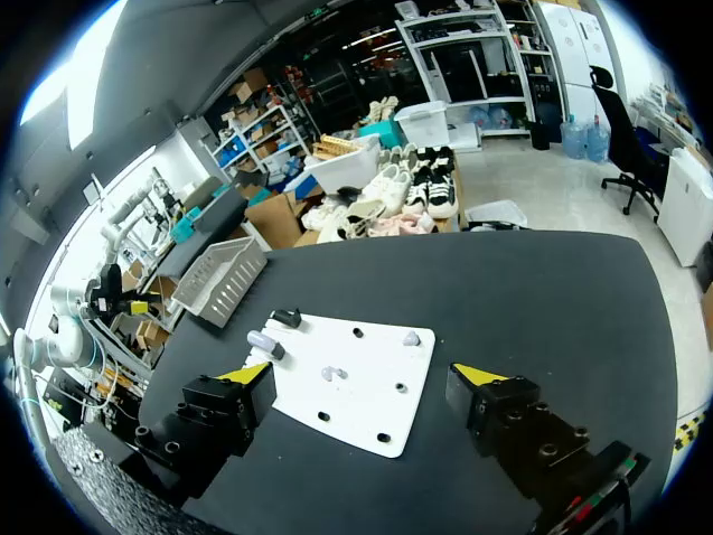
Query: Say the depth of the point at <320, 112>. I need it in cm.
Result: That's 317.7 centimetres.
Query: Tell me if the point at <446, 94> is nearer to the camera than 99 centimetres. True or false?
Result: False
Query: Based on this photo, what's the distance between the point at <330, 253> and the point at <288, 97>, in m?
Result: Best guess: 3.390 metres.
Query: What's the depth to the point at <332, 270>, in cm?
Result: Looks like 44.9 centimetres.
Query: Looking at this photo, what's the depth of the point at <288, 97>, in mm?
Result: The camera is 2663 millimetres from the point at <288, 97>.
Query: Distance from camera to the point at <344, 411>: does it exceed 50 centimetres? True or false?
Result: False
